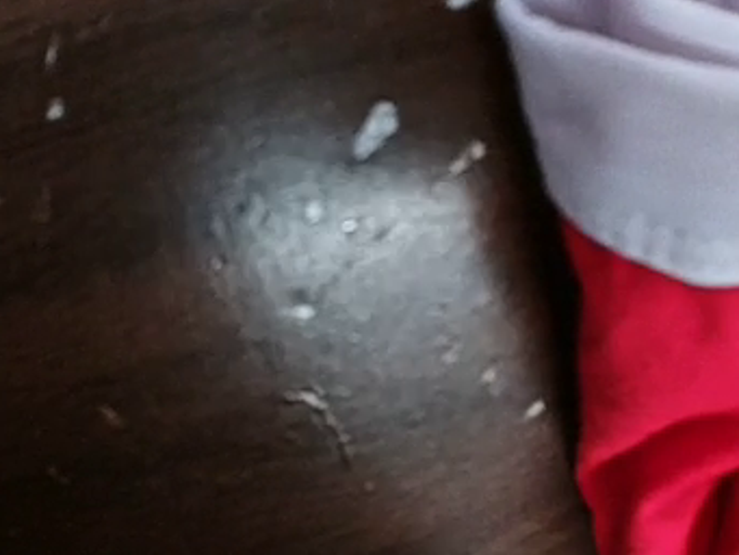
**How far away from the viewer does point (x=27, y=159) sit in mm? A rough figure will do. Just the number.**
57

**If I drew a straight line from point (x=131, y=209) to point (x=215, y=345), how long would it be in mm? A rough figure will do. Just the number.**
16

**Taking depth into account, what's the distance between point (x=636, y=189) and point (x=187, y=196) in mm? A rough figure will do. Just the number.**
42

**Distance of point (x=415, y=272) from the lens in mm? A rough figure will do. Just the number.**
75

